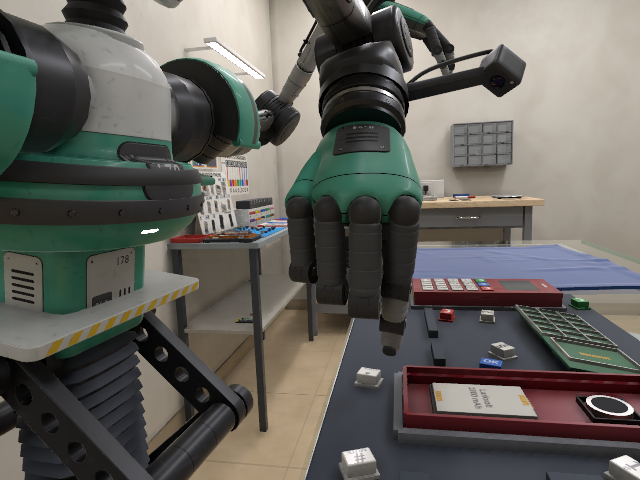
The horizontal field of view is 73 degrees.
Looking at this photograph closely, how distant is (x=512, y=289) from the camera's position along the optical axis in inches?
17.56

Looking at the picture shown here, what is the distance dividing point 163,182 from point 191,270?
1616mm

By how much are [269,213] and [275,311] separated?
2.766ft

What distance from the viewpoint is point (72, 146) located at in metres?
0.424

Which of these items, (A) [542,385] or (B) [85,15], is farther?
(B) [85,15]

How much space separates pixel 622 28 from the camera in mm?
2915

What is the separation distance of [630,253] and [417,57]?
208.8cm

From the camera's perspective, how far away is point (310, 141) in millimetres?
3389

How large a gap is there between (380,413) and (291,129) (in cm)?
81.4

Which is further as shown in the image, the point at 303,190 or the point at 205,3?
the point at 205,3

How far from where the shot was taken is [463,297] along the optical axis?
1.456ft

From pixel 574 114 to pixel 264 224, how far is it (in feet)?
7.654

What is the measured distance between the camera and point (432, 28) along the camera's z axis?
736mm

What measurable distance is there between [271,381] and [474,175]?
81.88 inches

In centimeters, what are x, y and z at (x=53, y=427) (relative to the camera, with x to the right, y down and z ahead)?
(-28.6, 20.1, 46.3)

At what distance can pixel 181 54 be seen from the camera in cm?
194.5

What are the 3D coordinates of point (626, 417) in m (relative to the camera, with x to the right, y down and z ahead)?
(0.162, 0.094, 0.228)

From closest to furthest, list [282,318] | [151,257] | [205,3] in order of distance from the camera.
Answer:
1. [151,257]
2. [205,3]
3. [282,318]

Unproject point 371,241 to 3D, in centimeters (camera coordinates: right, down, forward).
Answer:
(2.6, 0.1, 22.1)

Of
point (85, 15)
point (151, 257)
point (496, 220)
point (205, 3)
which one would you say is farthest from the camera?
point (496, 220)

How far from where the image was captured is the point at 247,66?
224.5cm

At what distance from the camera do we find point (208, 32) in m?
2.228

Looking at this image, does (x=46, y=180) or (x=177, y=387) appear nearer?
(x=46, y=180)
